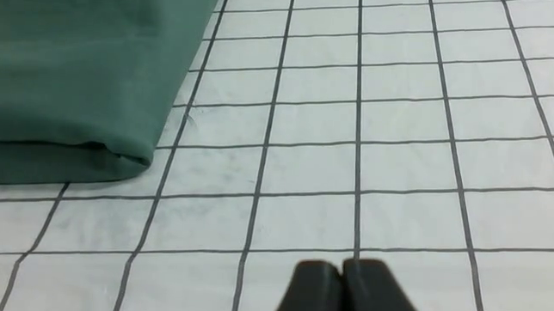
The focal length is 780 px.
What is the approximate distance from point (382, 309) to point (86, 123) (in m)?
0.304

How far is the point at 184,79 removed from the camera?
1.506ft

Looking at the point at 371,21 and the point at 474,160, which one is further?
the point at 371,21

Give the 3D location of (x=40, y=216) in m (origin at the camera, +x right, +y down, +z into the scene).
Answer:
(-0.112, 0.028, 0.380)

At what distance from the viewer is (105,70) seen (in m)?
0.410

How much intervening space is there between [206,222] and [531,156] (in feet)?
0.530

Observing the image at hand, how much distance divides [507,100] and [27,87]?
9.96 inches

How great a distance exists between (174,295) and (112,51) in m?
0.157

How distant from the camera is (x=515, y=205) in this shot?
0.352m

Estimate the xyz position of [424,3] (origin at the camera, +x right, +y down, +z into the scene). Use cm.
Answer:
(10.1, -10.4, 52.7)

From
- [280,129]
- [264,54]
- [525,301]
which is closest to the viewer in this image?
[525,301]

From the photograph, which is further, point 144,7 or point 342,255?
point 144,7

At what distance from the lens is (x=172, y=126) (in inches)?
16.99

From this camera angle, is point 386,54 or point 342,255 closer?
point 342,255

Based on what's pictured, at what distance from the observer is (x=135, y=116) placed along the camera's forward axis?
395 mm

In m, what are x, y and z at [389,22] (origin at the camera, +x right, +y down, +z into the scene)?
(0.074, -0.088, 0.508)

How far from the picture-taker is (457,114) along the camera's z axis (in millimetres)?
414

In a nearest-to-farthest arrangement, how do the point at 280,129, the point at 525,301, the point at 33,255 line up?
the point at 525,301, the point at 33,255, the point at 280,129

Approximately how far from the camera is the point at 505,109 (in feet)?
1.359

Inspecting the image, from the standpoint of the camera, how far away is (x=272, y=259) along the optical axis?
0.340 m

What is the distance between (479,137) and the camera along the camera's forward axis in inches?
15.60

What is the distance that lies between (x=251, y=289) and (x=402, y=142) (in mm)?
122

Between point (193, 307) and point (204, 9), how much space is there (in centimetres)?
23.5
